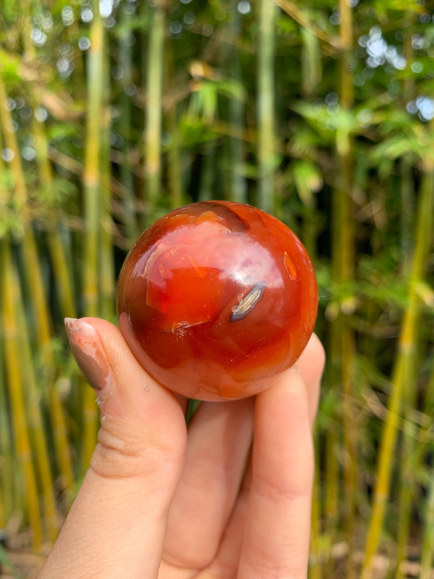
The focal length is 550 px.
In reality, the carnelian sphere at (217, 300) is 0.050 metres wide.
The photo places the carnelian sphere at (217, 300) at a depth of 0.135 metres.
